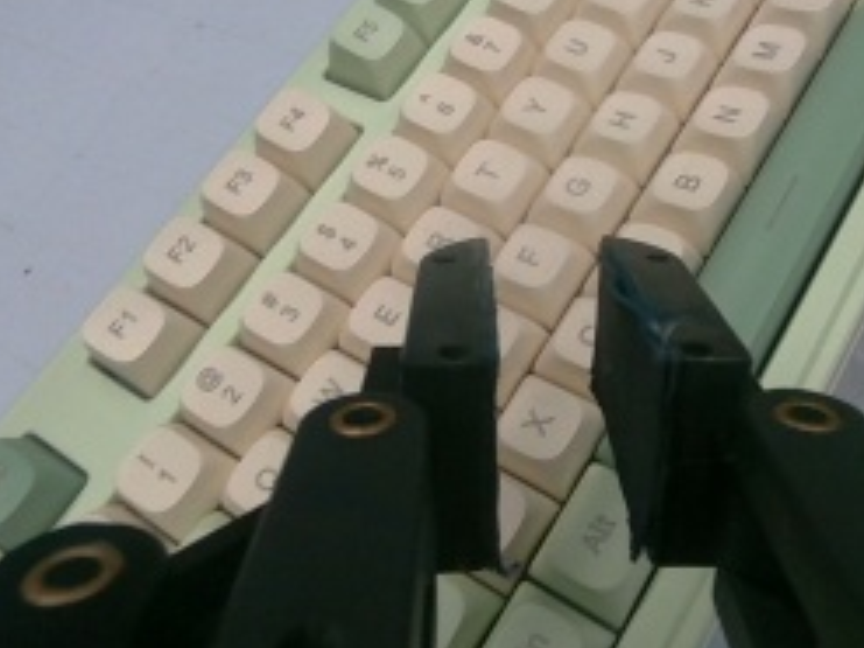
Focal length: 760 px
Q1. would one of the letter keys be more than 2.7 cm across
Write 1 for yes and 0 for no.
A1. 0

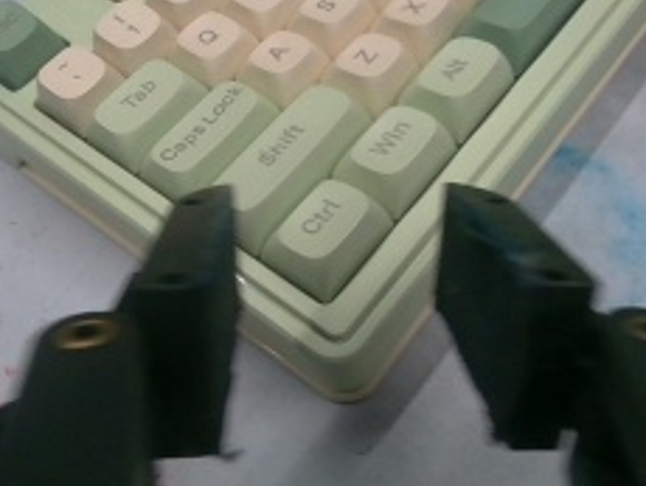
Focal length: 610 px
Q2. would the Ctrl key be more than 5 cm across
Write 1 for yes and 0 for no.
A2. 0

